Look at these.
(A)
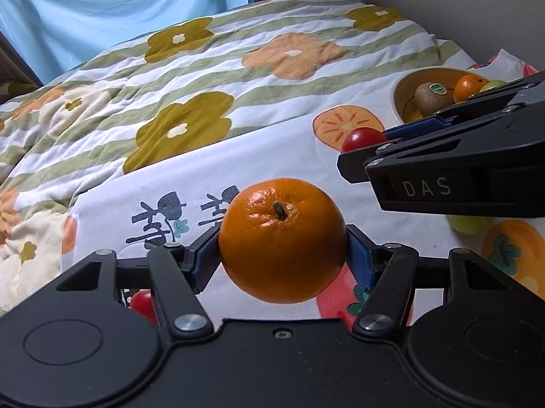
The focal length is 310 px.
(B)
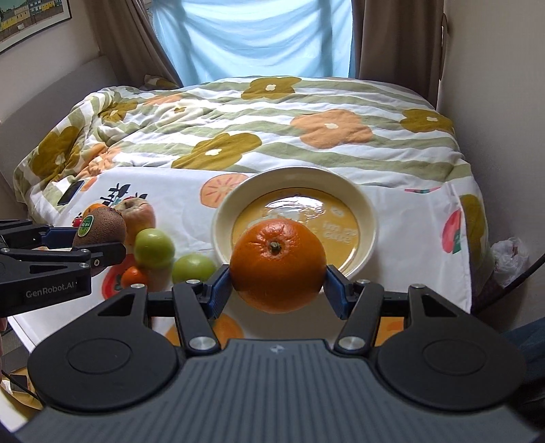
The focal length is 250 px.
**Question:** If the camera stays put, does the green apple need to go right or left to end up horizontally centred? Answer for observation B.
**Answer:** right

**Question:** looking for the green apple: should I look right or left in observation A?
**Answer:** right

